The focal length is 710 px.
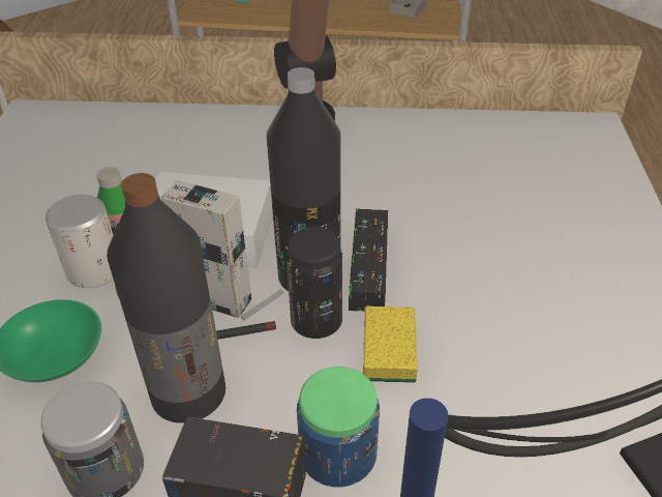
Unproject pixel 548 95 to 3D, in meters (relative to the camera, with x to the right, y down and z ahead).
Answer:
(0.401, -0.281, 1.293)

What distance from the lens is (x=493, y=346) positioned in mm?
902

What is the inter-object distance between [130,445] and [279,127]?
377 millimetres

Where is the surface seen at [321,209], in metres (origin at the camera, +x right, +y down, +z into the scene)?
(-0.012, -0.047, 0.872)

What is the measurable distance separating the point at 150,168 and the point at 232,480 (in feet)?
2.13

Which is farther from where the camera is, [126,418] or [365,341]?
[365,341]

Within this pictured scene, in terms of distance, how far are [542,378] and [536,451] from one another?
33.9 centimetres

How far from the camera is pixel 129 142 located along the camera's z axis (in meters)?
1.25

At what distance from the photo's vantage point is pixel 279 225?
903mm

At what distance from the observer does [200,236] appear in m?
0.86

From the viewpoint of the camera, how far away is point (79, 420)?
0.70 m

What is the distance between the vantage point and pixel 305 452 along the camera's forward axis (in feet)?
2.43

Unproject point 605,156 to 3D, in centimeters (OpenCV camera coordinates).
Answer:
(47.3, -15.8, 120.6)

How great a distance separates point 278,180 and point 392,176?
358mm

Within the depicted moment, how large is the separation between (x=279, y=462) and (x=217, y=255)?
28.1cm

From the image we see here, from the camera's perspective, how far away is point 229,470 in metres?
0.69

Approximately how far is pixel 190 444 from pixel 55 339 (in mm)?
300

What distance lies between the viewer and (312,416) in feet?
2.30

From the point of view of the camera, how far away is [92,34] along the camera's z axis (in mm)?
1271
